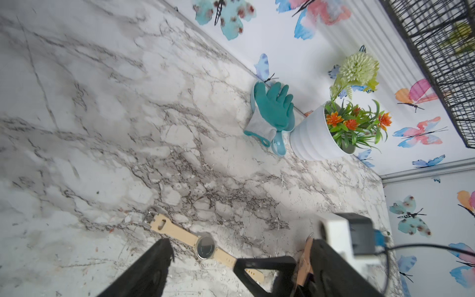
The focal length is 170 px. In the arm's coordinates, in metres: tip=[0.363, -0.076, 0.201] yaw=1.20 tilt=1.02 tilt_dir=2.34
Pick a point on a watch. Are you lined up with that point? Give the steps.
Watch: pixel (203, 244)
Going straight down, the gripper lands at: (166, 236)
Offset right in the image ~ 0.056 m
Offset up in the image ~ -0.012 m
Image right, in the arm's axes = (cos(yaw), sin(yaw)) = (cos(1.20), sin(1.20)) = (0.362, 0.932)
Image up, in the arm's axes = (-sin(yaw), cos(yaw)) = (-0.932, 0.362)
Move = offset right * image right + offset up * image up = 0.056 * (0.362, 0.932) + (-0.012) * (-0.932, 0.362) = (0.031, 0.048) m
Goal = tip + move = (0.363, -0.076) + (0.031, 0.048) = (0.394, -0.028) m
Distance to move = sqrt(0.031**2 + 0.048**2) = 0.057 m
Lined up (within 0.02 m)? 0.057 >= 0.02, so no
